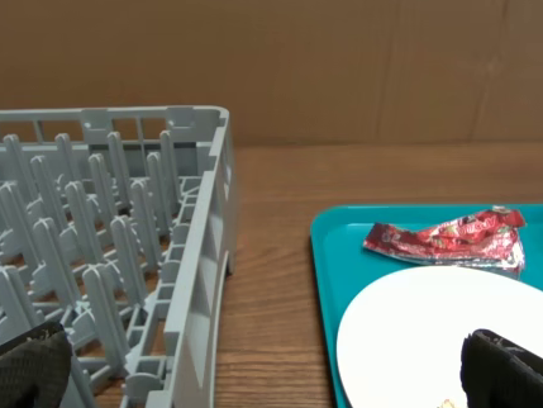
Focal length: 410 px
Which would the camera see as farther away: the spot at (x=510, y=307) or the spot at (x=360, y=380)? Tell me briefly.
The spot at (x=510, y=307).
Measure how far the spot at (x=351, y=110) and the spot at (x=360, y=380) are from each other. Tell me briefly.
42.4 centimeters or so.
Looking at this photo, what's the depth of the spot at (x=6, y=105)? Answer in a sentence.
Its depth is about 59.5 centimeters.
